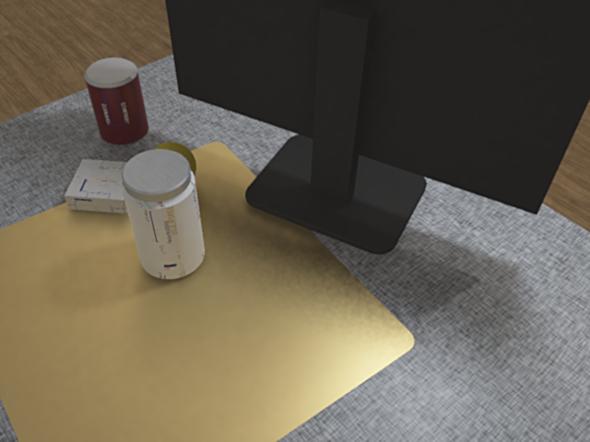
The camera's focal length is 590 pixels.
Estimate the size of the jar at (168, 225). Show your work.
True size ≈ 15.7 cm
Opposite edges: (149, 150), (181, 276)
Apparent size = sqrt((181 - 149)^2 + (276 - 150)^2) = 130 px
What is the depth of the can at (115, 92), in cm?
83.5
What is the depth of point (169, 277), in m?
0.713
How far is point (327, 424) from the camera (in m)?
0.600
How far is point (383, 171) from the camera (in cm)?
85.0
